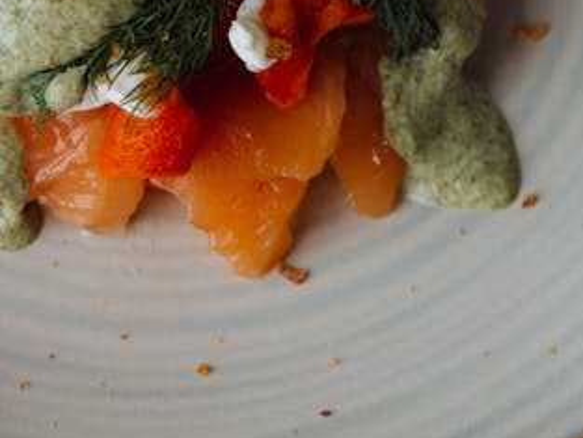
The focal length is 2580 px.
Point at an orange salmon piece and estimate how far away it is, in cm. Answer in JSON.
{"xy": [256, 161], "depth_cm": 45.4}
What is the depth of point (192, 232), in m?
0.46
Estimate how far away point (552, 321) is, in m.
0.45
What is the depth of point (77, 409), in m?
0.45
